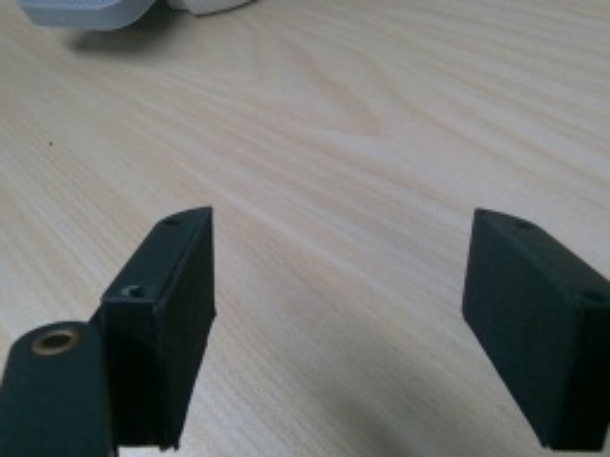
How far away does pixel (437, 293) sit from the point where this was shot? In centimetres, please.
Around 14.0 cm
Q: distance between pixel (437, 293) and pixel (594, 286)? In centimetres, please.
Around 6.9 cm
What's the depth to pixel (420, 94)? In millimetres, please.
Around 179 mm
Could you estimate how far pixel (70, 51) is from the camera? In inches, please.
Around 9.7 in
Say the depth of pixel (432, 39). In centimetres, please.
Around 19.3 cm
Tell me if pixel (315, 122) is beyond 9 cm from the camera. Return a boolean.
True
